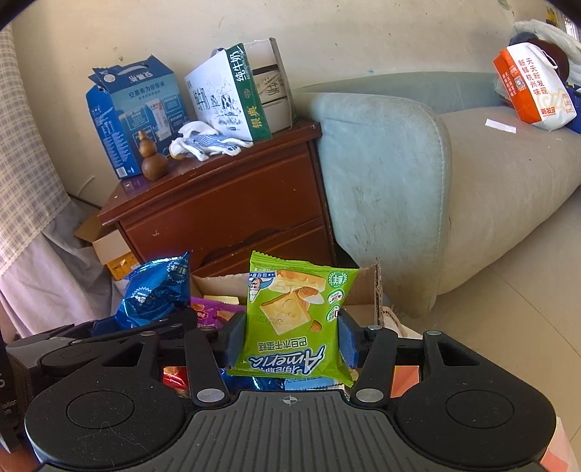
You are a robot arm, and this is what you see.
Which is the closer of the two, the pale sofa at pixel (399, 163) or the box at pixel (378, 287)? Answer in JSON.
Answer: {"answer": "box"}
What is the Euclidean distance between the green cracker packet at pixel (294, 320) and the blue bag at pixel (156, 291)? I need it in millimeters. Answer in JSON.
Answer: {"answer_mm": 107}
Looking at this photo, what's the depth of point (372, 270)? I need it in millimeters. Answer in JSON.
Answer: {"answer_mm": 309}
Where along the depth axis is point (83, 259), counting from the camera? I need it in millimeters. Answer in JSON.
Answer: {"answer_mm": 557}
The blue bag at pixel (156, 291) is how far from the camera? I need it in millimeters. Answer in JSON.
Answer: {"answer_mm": 175}
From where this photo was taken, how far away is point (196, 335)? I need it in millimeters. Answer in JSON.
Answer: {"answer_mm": 88}
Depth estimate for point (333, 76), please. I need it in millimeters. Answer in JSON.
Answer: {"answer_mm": 807}
